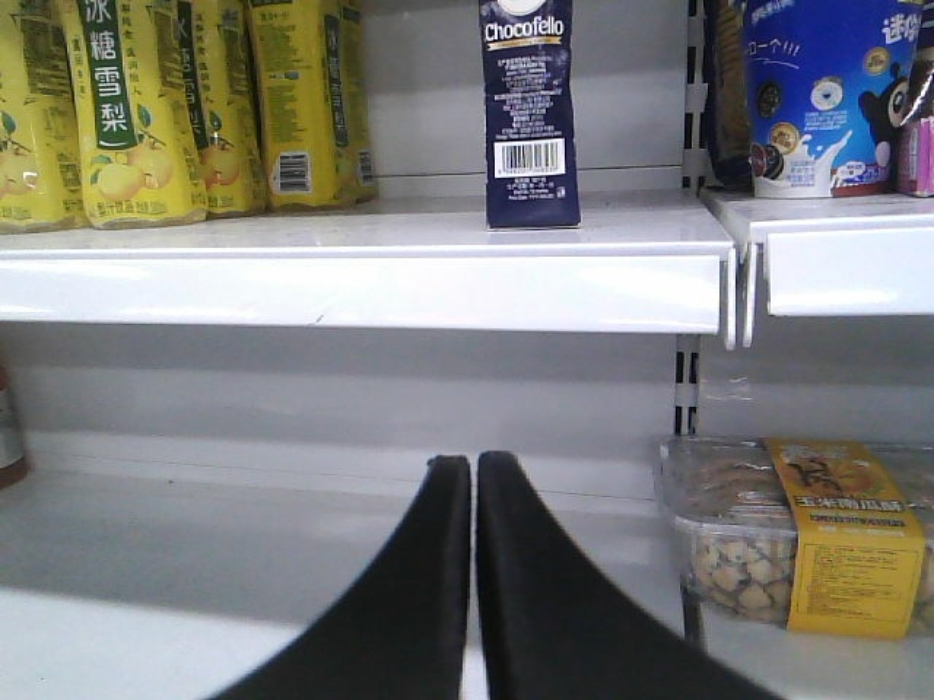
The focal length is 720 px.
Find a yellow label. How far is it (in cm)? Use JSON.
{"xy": [861, 540], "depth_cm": 44.8}
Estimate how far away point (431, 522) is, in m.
0.09
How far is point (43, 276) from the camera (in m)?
0.33
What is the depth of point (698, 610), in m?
0.53
